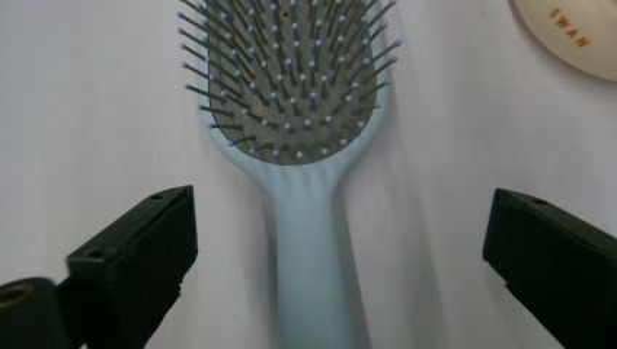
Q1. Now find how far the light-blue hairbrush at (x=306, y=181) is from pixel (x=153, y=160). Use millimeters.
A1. 67 mm

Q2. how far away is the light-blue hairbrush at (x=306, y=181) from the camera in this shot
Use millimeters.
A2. 113 mm

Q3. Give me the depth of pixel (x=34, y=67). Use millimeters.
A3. 138 mm

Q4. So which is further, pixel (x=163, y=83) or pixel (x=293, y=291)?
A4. pixel (x=163, y=83)

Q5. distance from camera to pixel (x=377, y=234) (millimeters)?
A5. 125 mm

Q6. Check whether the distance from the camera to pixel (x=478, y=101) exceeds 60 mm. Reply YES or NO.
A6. YES

